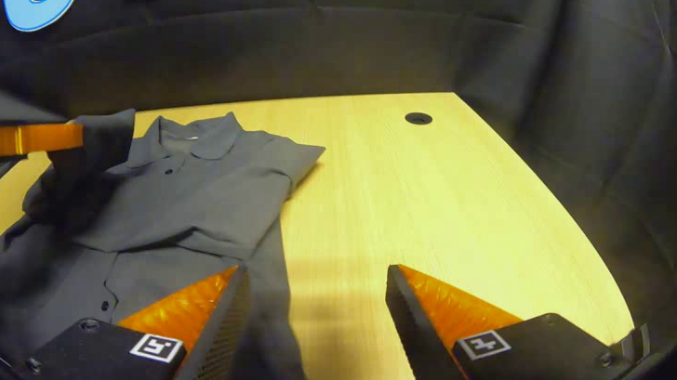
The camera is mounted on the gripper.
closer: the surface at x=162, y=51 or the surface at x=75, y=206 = surface at x=75, y=206
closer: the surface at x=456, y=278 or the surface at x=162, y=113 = surface at x=456, y=278
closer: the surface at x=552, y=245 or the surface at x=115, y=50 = surface at x=552, y=245
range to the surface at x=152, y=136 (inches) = 20
